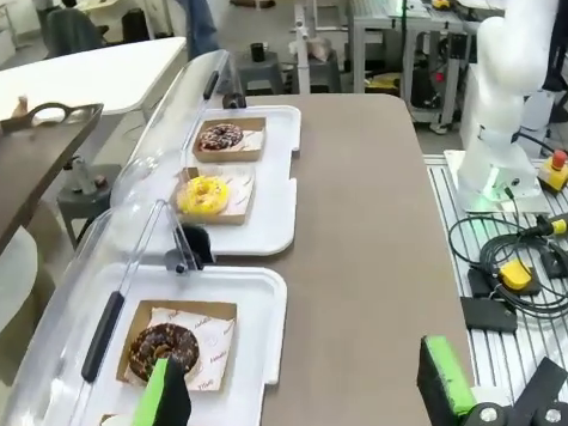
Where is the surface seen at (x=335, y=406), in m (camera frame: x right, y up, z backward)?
(0.064, -0.232, -0.484)

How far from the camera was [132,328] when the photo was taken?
54.5cm

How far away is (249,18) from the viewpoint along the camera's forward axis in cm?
403.8

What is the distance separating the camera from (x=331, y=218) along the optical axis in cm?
72.6

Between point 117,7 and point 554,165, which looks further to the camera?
point 117,7

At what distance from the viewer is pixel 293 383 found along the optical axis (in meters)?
0.512

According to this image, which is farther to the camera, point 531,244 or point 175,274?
point 531,244

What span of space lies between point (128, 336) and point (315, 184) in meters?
0.427

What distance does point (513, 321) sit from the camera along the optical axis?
27.31 inches

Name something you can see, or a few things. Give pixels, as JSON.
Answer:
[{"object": "chocolate donut", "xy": [164, 350]}]

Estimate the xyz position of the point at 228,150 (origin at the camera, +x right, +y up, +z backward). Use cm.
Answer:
(-10.7, 12.4, -84.2)

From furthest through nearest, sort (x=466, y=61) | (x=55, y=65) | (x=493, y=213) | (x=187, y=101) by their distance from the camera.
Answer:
(x=466, y=61) → (x=55, y=65) → (x=493, y=213) → (x=187, y=101)

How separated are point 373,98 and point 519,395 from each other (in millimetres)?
738

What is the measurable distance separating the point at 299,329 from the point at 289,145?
0.409 metres

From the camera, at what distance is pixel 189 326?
22.25 inches

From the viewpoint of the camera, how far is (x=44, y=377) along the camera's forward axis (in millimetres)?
338

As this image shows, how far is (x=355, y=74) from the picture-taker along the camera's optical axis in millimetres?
2295

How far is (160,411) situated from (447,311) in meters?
0.542
